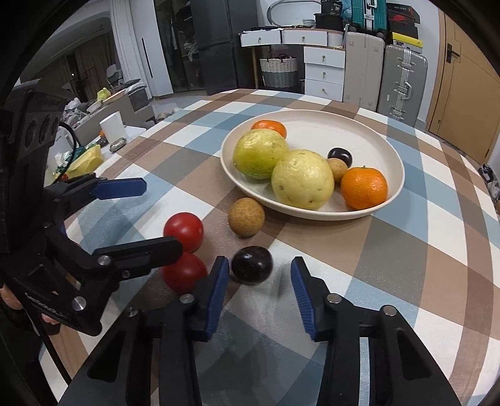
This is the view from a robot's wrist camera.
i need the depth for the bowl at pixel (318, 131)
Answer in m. Looks like 0.236 m.
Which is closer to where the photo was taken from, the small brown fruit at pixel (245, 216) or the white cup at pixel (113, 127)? The small brown fruit is nearer.
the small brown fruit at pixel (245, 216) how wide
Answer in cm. About 2.8 cm.
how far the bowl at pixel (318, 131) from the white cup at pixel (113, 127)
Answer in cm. 68.6 cm or so.
